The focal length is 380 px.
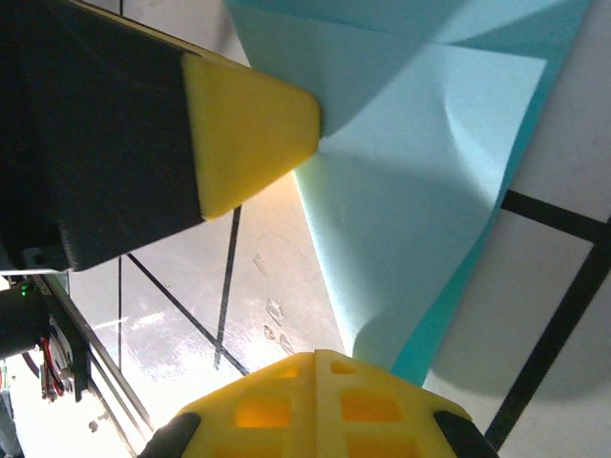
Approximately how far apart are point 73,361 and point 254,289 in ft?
0.837

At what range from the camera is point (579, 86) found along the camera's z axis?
2.54 inches

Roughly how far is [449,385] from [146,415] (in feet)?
0.714

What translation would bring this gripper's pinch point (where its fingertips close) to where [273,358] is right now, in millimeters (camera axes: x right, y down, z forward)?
(-14, 11, 45)

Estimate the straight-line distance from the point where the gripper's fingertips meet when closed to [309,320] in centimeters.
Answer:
2.9

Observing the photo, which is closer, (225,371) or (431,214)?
(431,214)

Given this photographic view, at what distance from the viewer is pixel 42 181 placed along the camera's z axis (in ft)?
0.263

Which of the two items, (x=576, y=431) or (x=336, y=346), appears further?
(x=336, y=346)

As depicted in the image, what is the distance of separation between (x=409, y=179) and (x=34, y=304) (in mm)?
382

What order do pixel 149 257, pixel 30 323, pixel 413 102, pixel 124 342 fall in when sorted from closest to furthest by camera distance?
pixel 413 102 < pixel 149 257 < pixel 124 342 < pixel 30 323

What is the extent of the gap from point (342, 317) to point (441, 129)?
0.193 feet

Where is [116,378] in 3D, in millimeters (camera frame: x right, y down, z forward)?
(-135, 104, 268)

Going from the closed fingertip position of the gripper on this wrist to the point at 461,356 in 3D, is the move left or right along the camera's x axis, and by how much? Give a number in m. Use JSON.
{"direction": "right", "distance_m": 0.035}

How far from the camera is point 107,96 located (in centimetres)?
7.2

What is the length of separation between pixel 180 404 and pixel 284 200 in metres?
0.143

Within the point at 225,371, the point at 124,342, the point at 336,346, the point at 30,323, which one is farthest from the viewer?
the point at 30,323

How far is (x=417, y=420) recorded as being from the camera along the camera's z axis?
60 mm

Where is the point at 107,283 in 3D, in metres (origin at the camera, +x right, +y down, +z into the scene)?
(-0.130, 0.033, 0.247)

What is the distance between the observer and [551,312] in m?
0.074

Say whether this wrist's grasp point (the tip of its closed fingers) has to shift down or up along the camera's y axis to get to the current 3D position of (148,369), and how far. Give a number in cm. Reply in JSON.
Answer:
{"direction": "down", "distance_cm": 4.7}

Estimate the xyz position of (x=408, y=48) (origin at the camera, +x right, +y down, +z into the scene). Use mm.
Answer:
(23, -41, 84)

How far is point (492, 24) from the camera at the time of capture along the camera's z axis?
2.83 inches

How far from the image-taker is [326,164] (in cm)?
10.5

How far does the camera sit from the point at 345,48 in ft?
0.311

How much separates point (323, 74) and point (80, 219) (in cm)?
6.9

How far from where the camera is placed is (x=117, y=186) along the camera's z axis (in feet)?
0.260
